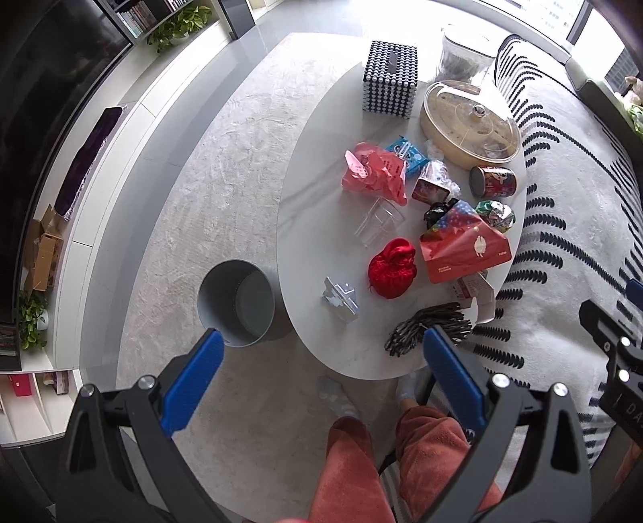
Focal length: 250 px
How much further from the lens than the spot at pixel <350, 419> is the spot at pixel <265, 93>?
0.370 m
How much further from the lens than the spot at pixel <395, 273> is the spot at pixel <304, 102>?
0.581 m
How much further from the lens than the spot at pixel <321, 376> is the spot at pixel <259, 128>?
0.172 m
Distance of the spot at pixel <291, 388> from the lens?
0.782 m
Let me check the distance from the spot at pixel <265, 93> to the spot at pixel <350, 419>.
1.386 m
